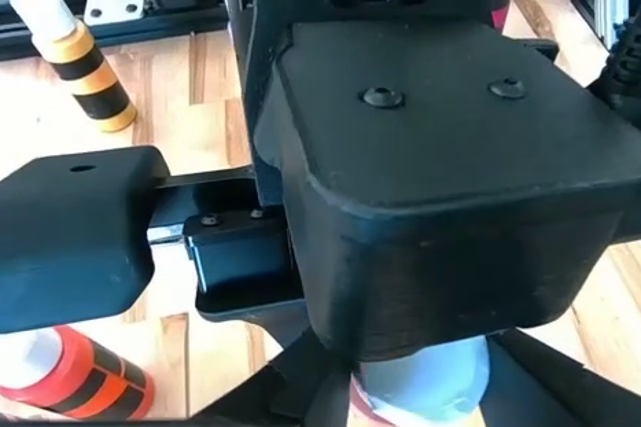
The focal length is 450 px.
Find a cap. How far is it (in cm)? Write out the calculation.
Location: (427, 382)
Endpoints: (364, 403), (489, 374)
Size in pixels = √((489 - 364)² + (403 - 374)²) = 128 px
Physical size ≈ 2.6 cm
Distance = focal length × physical size / size in pixels = 450 × 2.6 / 128 = 9.1 cm
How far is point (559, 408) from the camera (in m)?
0.064
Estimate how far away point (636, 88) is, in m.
0.068
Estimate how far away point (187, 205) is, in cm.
11.8
